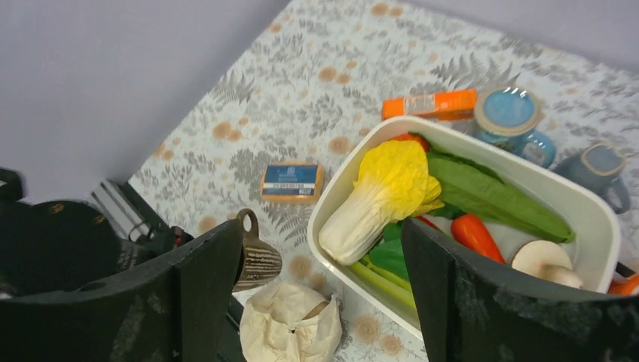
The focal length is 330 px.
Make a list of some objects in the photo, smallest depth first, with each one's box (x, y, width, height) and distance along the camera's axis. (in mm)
1. white plastic bin: [307, 116, 313, 223], 406 mm
2. blue mug: [553, 143, 78, 71], 410 mm
3. white paper bag: [240, 281, 102, 81], 421 mm
4. white mushroom: [511, 240, 72, 49], 425 mm
5. green leafy vegetable: [368, 224, 41, 57], 435 mm
6. blue mug: [474, 87, 81, 81], 441 mm
7. carrot: [451, 214, 55, 50], 467 mm
8. green leafy vegetable: [428, 152, 147, 91], 470 mm
9. yellow napa cabbage: [319, 140, 125, 125], 471 mm
10. orange box: [381, 88, 96, 33], 558 mm

